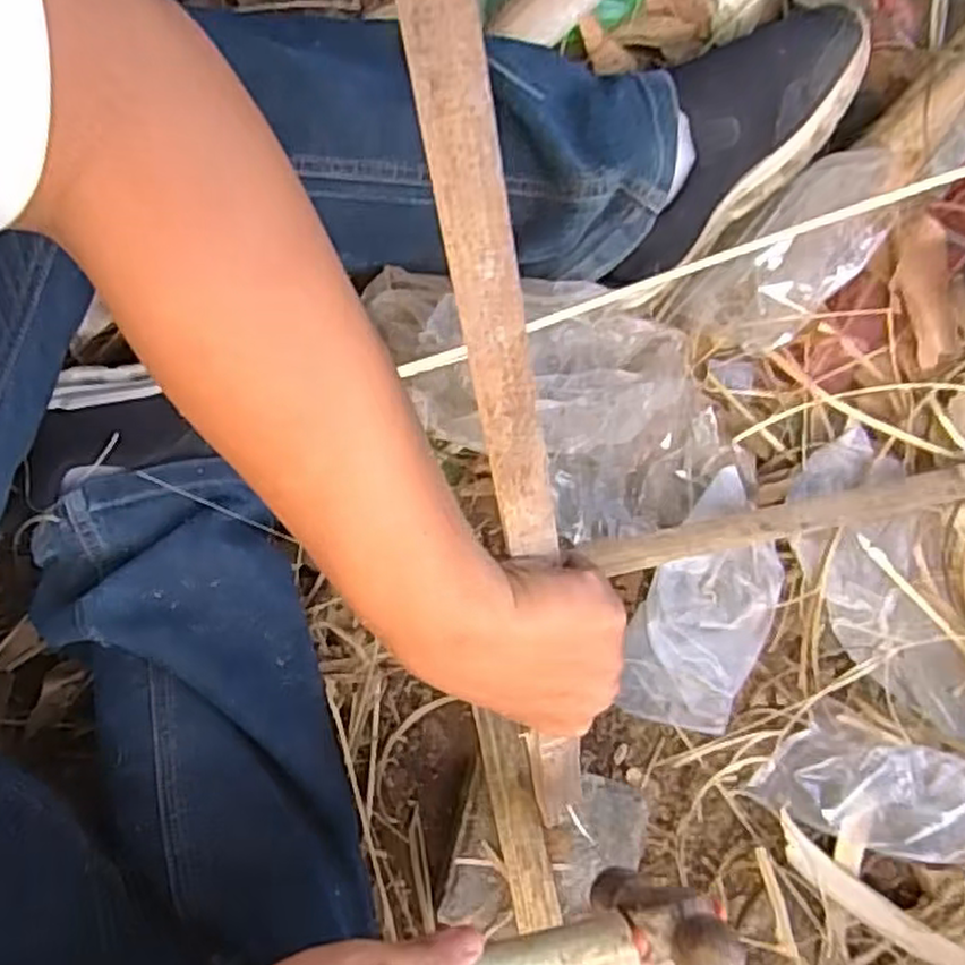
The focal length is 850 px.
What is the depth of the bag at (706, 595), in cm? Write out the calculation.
Endpoints: (742, 458), (622, 710)
Actual size ≈ 17.6 cm
Size in pixels = √((742 - 622)² + (710 - 458)²) = 279 px
Distance = focal length · actual size / size in pixels = 850 · 17.6 / 279 = 53.6 cm
